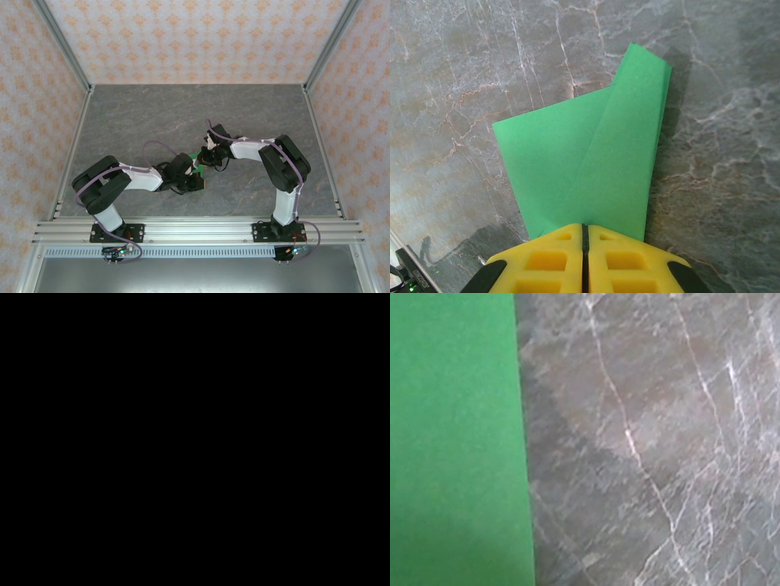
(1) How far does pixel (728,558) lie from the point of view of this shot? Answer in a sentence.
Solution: The depth of pixel (728,558) is 11.8 cm.
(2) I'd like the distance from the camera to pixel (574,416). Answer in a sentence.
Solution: In camera coordinates, pixel (574,416) has a depth of 8.2 cm.
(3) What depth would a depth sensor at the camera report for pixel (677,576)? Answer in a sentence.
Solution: Pixel (677,576) sits 10.7 cm from the camera.
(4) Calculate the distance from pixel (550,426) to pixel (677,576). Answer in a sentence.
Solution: A straight line from pixel (550,426) to pixel (677,576) would be 4.4 cm long.
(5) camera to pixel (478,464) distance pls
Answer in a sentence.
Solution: The camera sees pixel (478,464) at a depth of 7.1 cm.
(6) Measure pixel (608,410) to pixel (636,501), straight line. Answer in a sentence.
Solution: The vector from pixel (608,410) to pixel (636,501) has a length of 1.7 cm.
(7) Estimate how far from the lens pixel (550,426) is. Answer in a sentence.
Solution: The distance between the lens and pixel (550,426) is 7.9 cm.
